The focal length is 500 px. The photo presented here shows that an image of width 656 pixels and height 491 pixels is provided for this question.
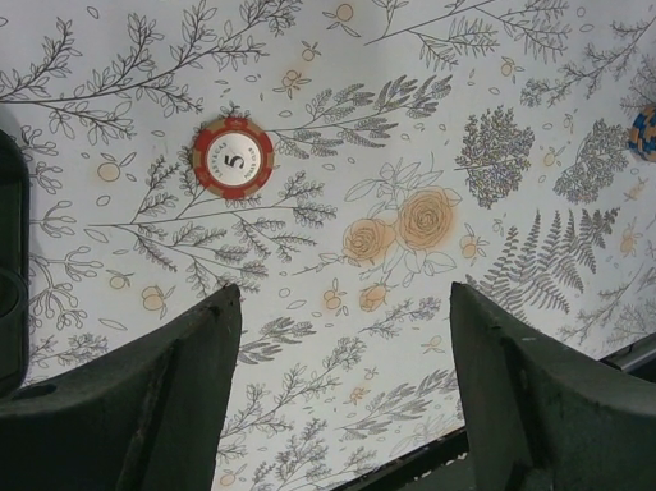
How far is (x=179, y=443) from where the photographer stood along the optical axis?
98 millimetres

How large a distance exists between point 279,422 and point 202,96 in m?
0.200

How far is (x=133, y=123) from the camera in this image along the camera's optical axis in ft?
0.741

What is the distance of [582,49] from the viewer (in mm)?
302

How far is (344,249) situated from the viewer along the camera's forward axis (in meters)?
0.290

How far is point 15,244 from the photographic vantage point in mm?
211

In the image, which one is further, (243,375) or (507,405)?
(243,375)

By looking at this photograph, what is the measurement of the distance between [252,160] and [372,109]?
0.070m

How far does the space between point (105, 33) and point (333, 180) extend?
0.126 m

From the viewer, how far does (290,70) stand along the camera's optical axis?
0.243m

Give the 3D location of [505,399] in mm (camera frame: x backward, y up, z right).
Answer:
(-95, -29, 34)

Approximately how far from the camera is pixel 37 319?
24.1 centimetres

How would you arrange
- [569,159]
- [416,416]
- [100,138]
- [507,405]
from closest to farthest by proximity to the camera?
[507,405]
[100,138]
[569,159]
[416,416]

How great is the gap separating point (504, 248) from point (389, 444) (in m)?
0.161

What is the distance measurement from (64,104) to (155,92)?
1.45 inches

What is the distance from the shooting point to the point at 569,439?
2.67 inches

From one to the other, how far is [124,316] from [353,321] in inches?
5.12

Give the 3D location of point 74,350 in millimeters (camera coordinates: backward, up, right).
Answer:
(-253, -52, -125)

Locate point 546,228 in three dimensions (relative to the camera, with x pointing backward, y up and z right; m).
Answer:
(-0.344, 0.012, 0.154)

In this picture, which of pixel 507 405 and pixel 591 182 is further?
pixel 591 182

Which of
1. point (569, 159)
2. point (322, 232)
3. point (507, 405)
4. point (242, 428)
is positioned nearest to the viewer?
point (507, 405)

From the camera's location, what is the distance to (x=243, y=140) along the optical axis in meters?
0.243
